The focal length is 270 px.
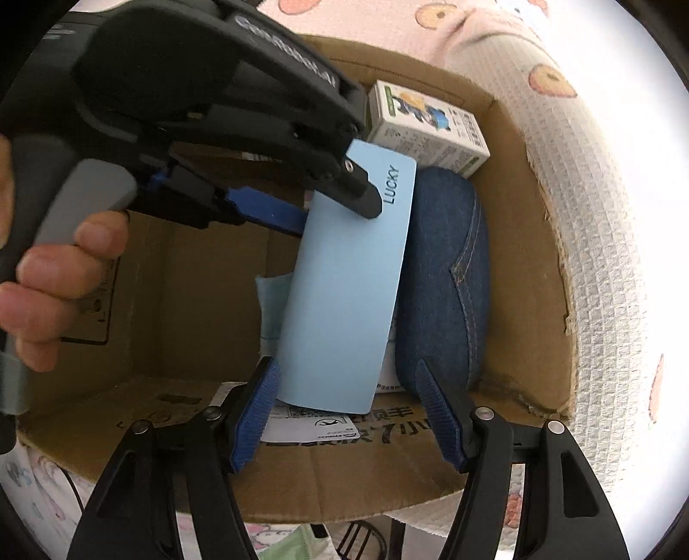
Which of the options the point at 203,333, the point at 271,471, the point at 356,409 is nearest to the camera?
the point at 271,471

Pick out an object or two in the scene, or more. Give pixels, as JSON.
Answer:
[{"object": "cardboard box", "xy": [529, 241]}, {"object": "denim pouch", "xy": [443, 280]}]

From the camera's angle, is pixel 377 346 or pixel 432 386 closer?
pixel 432 386

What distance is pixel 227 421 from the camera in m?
0.072

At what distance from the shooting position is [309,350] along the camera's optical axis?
0.458ft

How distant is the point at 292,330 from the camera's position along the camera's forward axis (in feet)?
0.455

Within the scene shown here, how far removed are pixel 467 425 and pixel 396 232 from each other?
112 millimetres

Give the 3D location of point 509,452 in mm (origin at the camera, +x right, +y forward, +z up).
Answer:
(48, 55, -47)

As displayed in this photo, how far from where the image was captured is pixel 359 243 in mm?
146

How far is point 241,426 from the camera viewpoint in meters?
0.071

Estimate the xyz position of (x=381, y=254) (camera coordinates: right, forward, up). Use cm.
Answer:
(2.2, 14.9, 2.1)

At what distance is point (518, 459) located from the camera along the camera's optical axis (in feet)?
0.200

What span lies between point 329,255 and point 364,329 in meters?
0.046

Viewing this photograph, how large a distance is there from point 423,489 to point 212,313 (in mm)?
198

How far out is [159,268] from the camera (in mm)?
189

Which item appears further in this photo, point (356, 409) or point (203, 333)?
point (203, 333)

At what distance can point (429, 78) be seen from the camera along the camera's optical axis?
0.504 feet

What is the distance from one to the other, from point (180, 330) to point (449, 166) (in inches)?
10.31
